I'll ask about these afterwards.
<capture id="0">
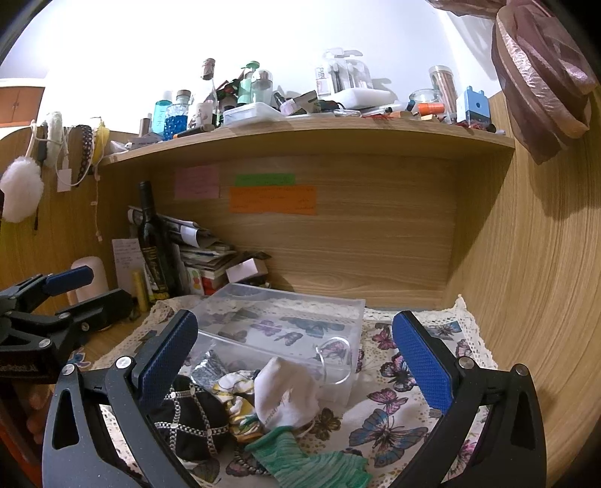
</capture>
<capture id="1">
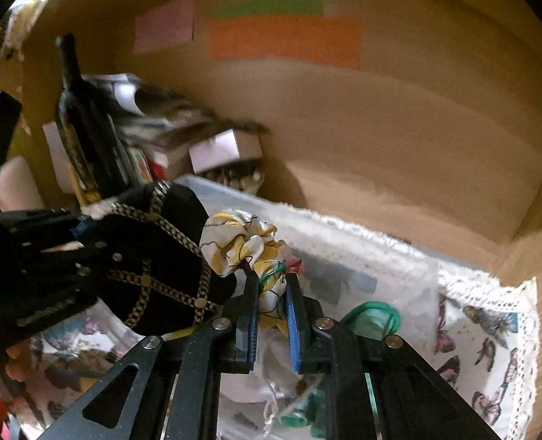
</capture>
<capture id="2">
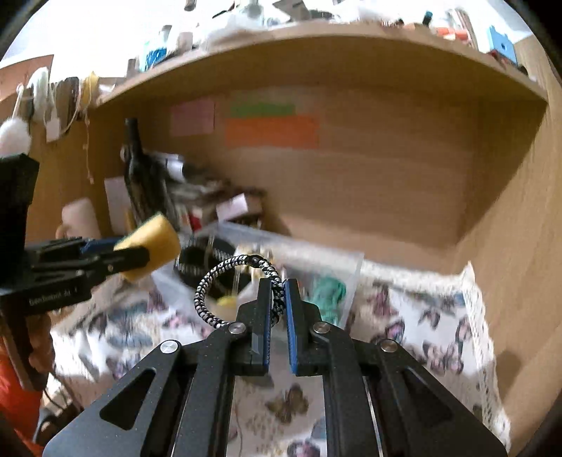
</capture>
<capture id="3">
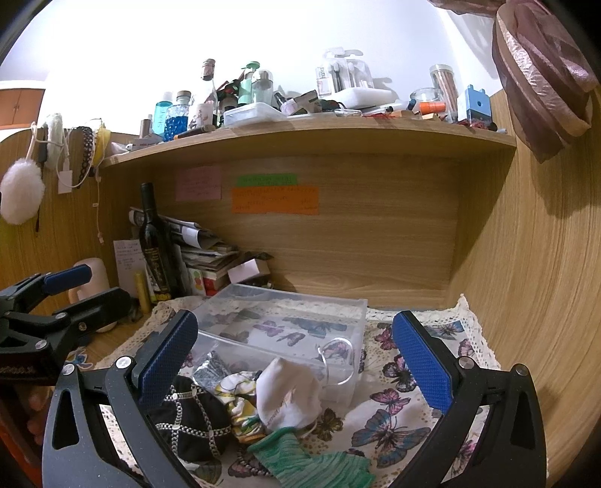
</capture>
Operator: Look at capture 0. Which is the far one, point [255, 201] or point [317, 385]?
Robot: point [255, 201]
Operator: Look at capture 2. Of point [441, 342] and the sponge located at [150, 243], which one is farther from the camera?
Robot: point [441, 342]
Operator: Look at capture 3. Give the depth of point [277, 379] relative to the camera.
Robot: 18.5 centimeters
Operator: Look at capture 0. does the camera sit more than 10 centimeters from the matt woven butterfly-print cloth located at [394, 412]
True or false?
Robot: true
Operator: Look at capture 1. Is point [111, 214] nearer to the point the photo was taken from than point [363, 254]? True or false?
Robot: true
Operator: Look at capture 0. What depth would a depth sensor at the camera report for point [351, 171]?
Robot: 45.0 centimeters
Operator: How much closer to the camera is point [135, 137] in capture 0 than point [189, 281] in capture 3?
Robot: 14.0 centimeters
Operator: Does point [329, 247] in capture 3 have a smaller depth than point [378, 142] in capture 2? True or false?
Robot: false
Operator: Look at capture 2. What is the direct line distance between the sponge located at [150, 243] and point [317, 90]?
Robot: 36.3 centimeters
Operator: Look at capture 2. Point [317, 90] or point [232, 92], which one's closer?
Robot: point [317, 90]
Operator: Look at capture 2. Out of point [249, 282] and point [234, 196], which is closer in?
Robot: point [249, 282]
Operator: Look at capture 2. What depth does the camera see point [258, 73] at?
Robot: 26.4 centimeters
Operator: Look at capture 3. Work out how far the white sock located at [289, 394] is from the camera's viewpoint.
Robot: 19.0 centimeters
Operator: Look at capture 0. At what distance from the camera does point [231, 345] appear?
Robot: 26.5 centimeters
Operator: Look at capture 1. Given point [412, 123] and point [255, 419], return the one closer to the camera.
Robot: point [255, 419]
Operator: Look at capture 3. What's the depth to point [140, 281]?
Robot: 43.6 centimeters
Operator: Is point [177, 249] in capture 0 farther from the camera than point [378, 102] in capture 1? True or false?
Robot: true
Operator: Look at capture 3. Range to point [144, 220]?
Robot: 39.1 centimeters
